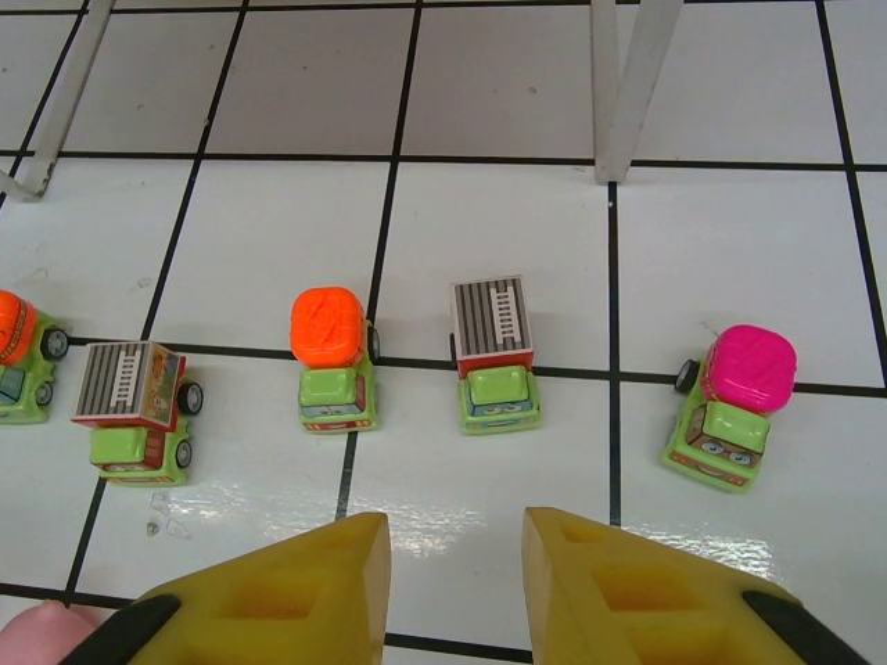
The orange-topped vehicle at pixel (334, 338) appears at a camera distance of 19.1 cm.
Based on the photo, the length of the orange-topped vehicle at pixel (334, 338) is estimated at 5.5 cm.
